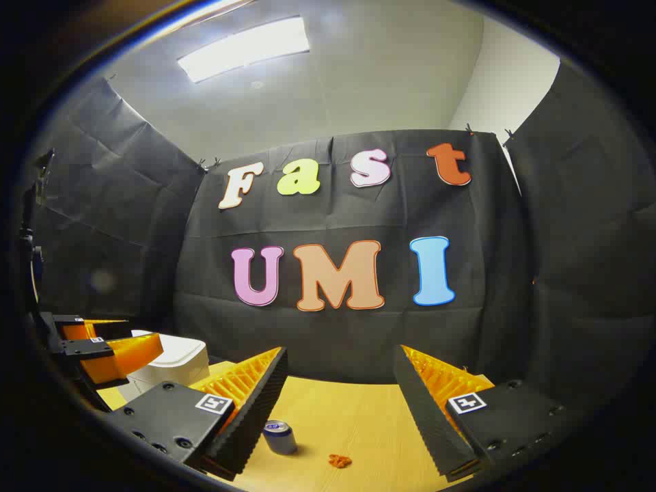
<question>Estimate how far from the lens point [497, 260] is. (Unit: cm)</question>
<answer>Close to 69.5 centimeters.</answer>
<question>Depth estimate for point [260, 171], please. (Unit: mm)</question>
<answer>I'd say 1228 millimeters.</answer>
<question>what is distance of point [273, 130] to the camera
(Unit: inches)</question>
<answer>76.5 inches.</answer>
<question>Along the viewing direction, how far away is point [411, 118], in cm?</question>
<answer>178.3 centimeters from the camera.</answer>
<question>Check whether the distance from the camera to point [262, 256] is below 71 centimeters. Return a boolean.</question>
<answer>false</answer>
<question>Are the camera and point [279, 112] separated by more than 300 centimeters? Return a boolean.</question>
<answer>false</answer>
